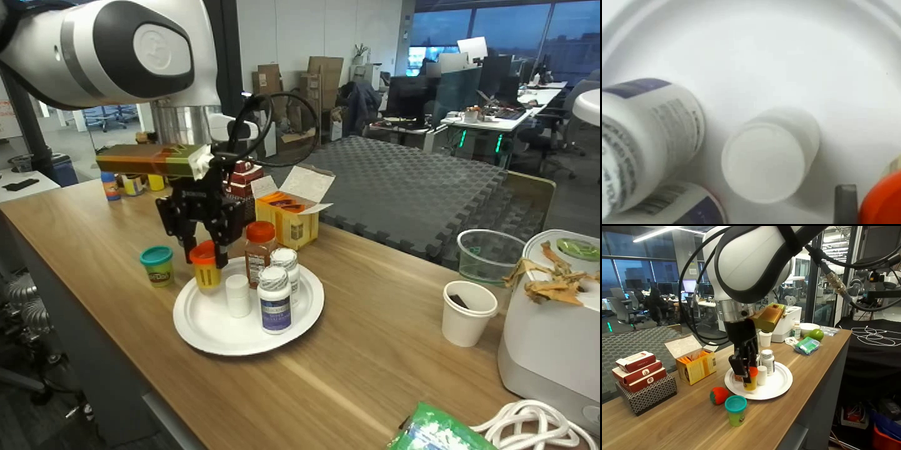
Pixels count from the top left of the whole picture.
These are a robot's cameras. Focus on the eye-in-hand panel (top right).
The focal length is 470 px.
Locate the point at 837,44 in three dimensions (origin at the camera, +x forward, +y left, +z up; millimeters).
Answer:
(215, -39, 31)

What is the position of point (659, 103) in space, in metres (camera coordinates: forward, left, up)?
(0.199, 0.036, 0.003)

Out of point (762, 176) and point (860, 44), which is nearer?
point (762, 176)

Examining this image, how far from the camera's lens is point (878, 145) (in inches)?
8.53

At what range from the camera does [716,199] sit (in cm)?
23.9

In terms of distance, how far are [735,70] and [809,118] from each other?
1.66 inches

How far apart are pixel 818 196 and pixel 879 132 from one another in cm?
4.4

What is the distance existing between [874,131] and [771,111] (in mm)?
50

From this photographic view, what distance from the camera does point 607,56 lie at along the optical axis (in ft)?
0.76

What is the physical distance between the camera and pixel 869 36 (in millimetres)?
208

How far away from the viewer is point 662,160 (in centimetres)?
18.5

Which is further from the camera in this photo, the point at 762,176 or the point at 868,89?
the point at 868,89

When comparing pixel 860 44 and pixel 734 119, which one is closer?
pixel 860 44

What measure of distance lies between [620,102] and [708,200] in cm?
7.4

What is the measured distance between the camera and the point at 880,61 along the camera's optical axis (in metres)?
0.21

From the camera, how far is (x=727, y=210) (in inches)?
9.45

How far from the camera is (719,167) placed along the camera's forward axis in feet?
0.78
